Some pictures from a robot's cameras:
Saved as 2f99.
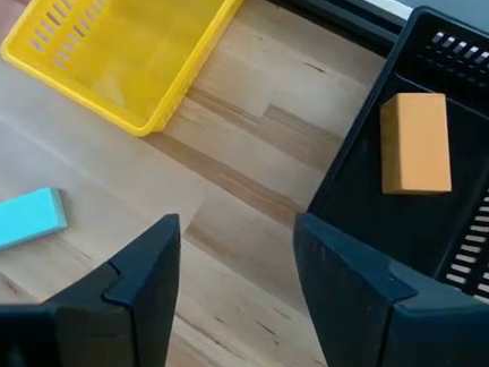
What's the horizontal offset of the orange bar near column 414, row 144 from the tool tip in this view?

11.5 cm to the right

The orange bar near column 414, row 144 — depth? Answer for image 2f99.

22.0 cm

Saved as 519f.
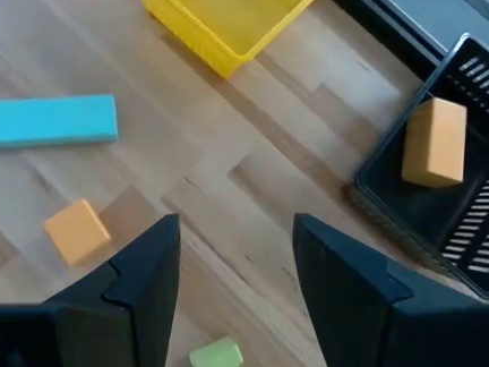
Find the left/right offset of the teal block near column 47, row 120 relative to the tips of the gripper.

11.7 cm to the left

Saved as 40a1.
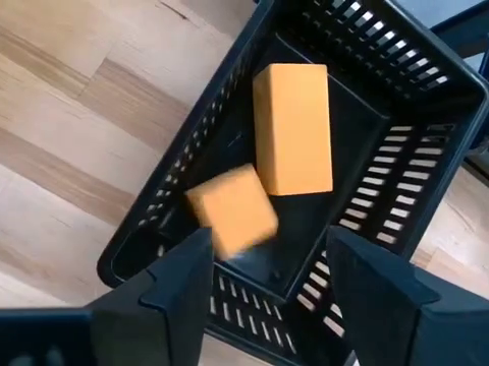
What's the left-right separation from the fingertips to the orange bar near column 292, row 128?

1.3 cm to the right

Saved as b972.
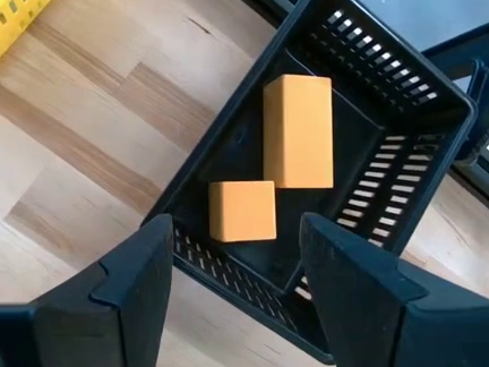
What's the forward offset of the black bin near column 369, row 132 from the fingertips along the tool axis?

13.5 cm

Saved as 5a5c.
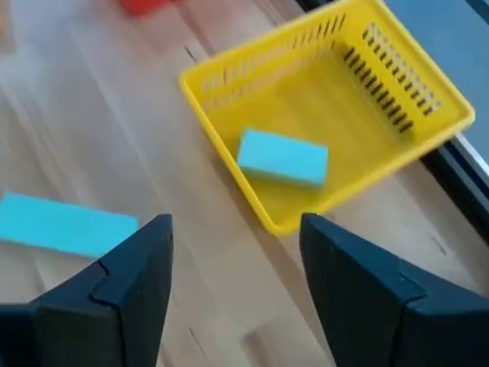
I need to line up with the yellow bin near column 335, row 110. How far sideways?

8.9 cm to the right

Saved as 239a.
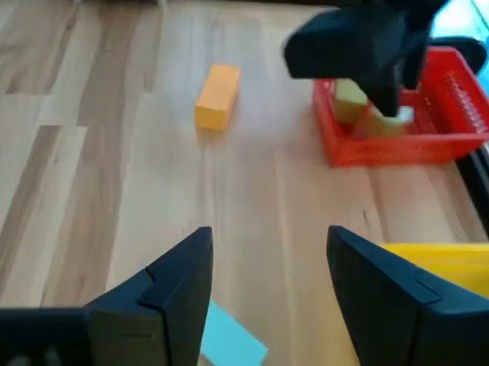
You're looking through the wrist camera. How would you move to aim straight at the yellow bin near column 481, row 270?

17.3 cm to the right / 9.4 cm down

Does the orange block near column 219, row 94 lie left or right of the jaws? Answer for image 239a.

left

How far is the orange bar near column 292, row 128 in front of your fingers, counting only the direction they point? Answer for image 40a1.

5.7 cm

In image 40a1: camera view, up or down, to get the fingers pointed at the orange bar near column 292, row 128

up

